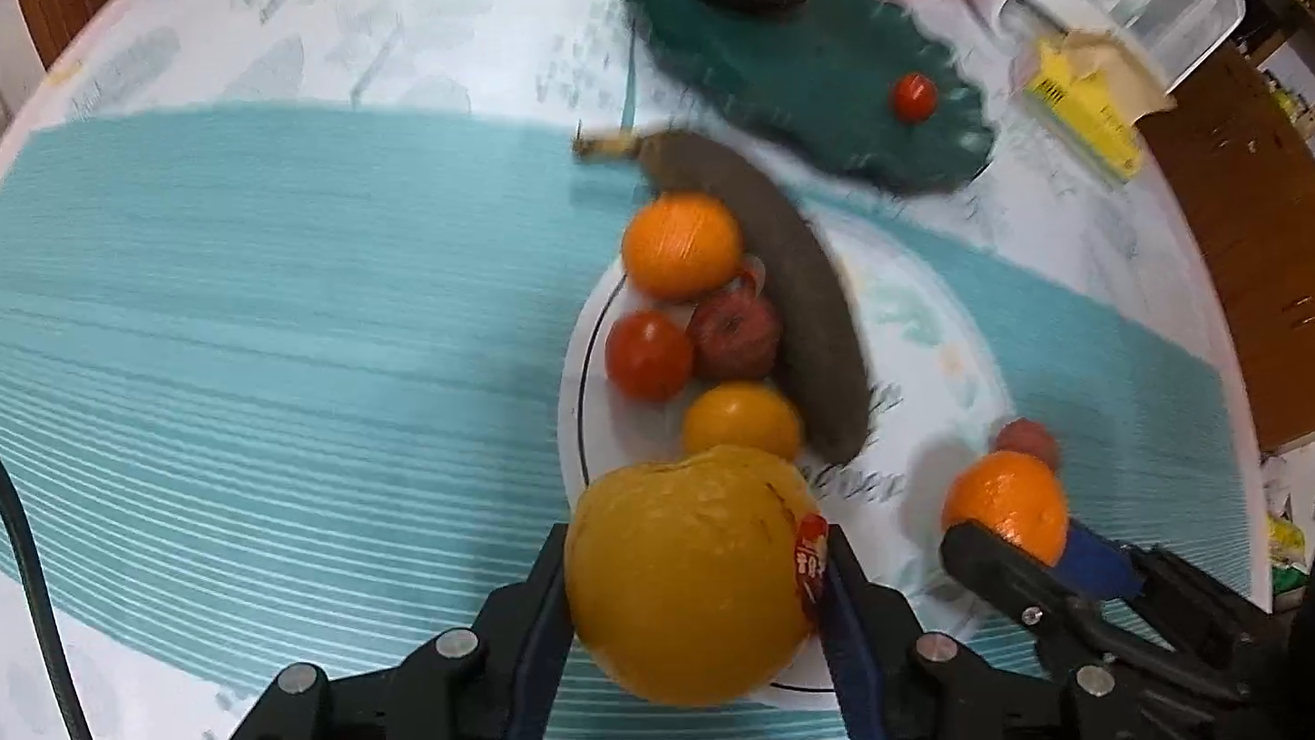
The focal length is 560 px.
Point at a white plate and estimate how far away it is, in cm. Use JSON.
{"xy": [941, 399], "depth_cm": 22.2}
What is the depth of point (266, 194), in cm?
16.1
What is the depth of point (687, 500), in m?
0.09
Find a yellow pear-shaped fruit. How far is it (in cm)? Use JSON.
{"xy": [683, 596], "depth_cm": 8.4}
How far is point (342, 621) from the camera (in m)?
0.13
